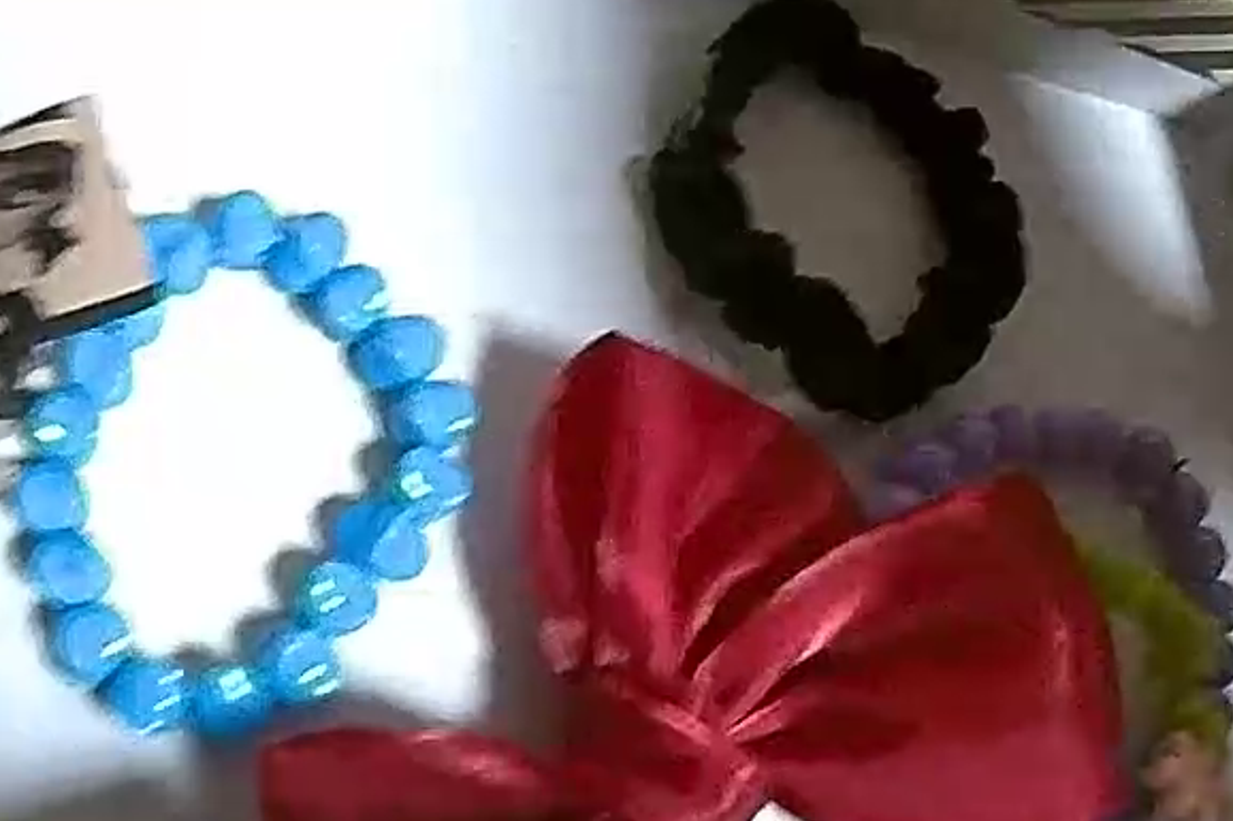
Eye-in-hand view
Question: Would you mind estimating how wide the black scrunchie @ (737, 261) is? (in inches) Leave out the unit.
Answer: 2.2

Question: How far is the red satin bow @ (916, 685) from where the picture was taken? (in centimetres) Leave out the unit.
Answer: 15.1

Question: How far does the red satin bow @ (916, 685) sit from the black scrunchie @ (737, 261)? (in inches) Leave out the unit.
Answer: 2.5

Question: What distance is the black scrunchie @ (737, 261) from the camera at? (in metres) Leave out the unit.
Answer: 0.175

